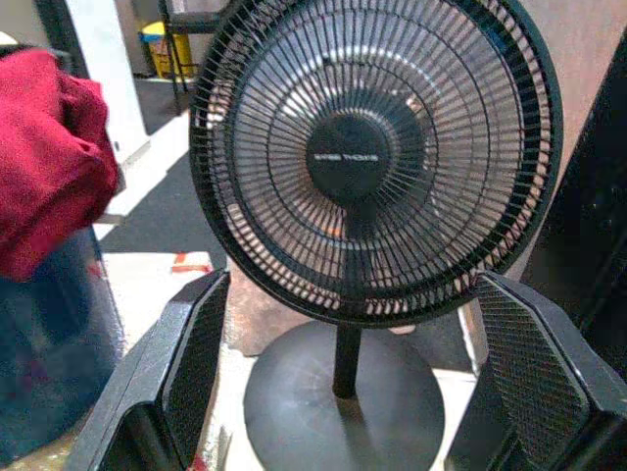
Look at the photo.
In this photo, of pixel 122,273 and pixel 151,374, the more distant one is pixel 122,273.
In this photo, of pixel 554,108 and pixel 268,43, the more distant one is pixel 268,43.
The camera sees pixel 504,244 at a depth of 0.359 meters.
